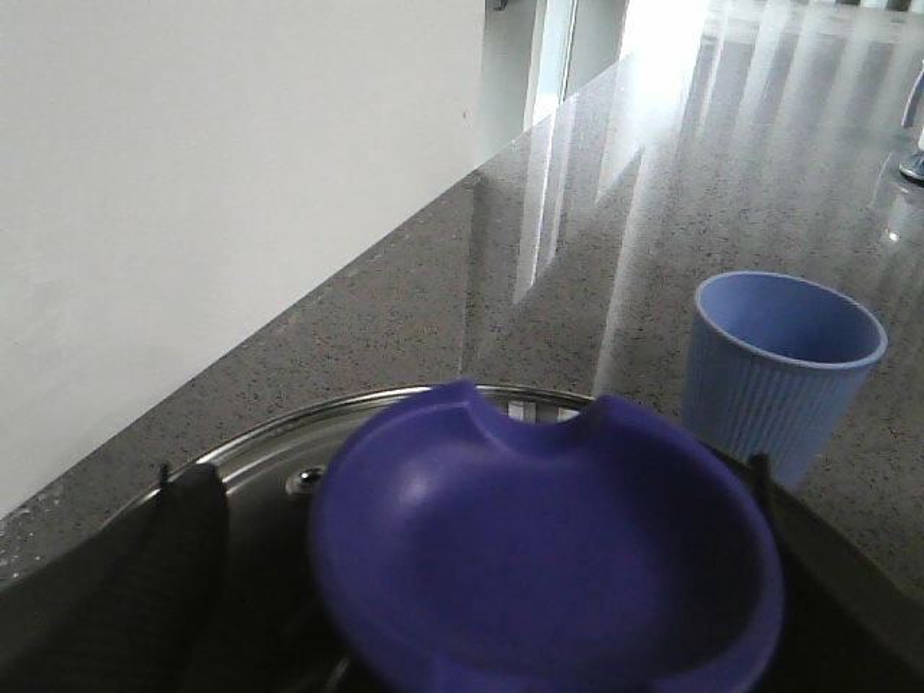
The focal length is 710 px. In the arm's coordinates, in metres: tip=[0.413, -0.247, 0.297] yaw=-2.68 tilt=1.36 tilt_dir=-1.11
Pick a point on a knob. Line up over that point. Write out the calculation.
Knob: pixel (549, 555)
Spot straight below the gripper: (460, 519)
Error right in the image ≈ 0.011 m
Error up in the image ≈ -0.018 m
Image right, in the arm's axes = (cos(yaw), sin(yaw)) = (cos(-2.68), sin(-2.68)) = (-0.895, -0.445)
Image up, in the arm's axes = (-sin(yaw), cos(yaw)) = (0.445, -0.895)
Move = error right × image right + error up × image up = 0.011 × (-0.895, -0.445) + (-0.018) × (0.445, -0.895) = (-0.018, 0.011) m
Target = tip + move = (0.413, -0.247) + (-0.018, 0.011) = (0.395, -0.236) m
Length of the move = √((-0.018)² + 0.011²) = 0.021 m
Lined up already (within 0.02 m)? 0.021 ≥ 0.02, so no
